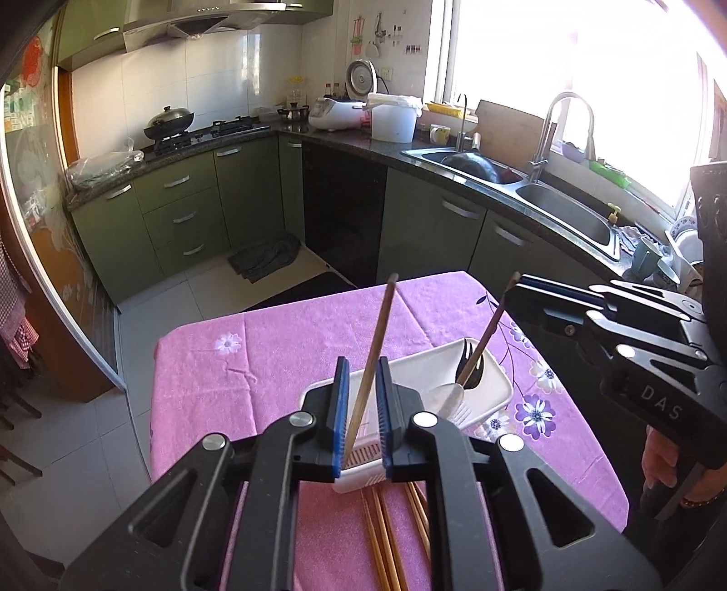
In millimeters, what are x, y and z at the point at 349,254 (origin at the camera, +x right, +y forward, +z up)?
(-59, 1385, 218)

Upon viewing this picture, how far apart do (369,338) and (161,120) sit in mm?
1587

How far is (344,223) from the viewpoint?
1.29 meters

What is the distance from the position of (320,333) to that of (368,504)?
0.810 ft

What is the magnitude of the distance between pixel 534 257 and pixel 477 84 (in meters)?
1.08

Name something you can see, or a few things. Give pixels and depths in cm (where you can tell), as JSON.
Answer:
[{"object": "brown chopstick", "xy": [370, 364]}, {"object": "black fork", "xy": [475, 377]}, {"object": "pink tablecloth", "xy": [227, 387], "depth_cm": 32.9}, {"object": "white holder", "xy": [493, 391], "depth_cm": 18.1}]

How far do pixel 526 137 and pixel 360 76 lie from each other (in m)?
0.92

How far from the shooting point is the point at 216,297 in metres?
1.46

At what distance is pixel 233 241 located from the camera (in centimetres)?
163.8

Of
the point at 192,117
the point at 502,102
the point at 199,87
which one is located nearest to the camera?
the point at 502,102

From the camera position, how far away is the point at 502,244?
70.8 centimetres

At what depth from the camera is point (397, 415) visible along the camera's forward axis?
0.08 meters

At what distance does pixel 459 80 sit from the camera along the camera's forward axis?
110.0 cm

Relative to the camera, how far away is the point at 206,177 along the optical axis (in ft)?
4.15

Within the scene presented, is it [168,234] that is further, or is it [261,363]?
[168,234]

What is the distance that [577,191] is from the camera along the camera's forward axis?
0.84 meters

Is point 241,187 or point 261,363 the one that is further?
point 241,187

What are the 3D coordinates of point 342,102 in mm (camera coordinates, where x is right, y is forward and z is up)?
(-90, 1133, 966)
